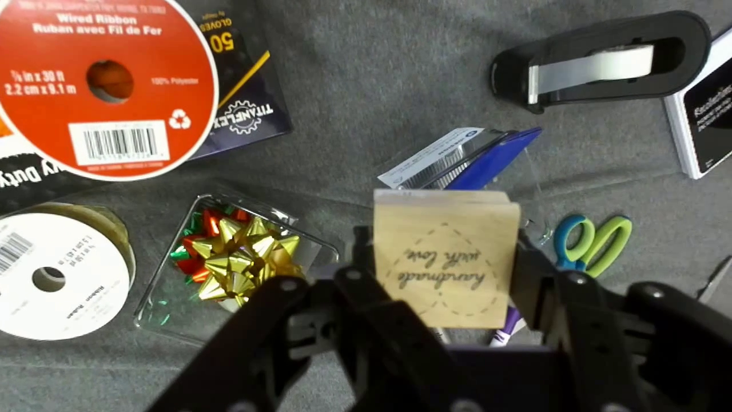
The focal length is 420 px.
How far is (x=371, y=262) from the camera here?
0.144 metres

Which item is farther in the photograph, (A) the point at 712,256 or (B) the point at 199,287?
(A) the point at 712,256

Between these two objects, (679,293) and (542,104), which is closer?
(679,293)

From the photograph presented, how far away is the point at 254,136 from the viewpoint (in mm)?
266

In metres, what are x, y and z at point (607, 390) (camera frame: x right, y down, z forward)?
(0.042, 0.032, 0.074)

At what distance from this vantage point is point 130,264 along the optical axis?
12.32 inches

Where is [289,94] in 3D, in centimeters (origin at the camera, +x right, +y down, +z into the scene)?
(-5.9, -8.7, 32.0)

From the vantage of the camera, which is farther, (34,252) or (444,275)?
(34,252)

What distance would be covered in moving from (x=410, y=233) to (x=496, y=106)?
0.253 metres

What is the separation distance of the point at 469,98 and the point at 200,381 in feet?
1.085

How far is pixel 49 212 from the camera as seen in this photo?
0.280 m

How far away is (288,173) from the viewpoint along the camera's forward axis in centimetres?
34.0

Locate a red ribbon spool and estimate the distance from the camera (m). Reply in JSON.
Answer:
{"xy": [154, 109], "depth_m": 0.214}

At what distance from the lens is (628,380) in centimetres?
7.6

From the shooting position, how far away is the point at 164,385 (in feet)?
1.220

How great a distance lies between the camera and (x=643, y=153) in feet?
1.437

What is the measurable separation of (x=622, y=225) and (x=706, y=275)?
19.6 centimetres

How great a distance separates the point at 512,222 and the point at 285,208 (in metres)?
0.226

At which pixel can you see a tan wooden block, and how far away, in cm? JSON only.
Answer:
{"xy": [446, 229], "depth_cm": 15.9}
